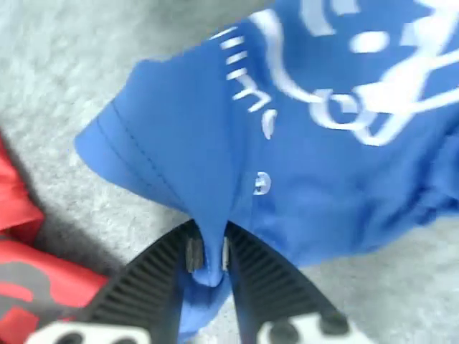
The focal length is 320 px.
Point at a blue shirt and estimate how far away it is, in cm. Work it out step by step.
Position in the image: (301, 143)
Opposite edges: (242, 20), (348, 254)
Span in pixels = sqrt((348 - 242)^2 + (254 - 20)^2) = 257 px
Real span ≈ 14.1 cm
Distance = focal length * real span / span in pixels = 320 * 14.1 / 257 = 17.6 cm
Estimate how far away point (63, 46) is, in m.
0.153
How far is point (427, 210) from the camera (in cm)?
18.2
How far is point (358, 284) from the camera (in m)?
0.220
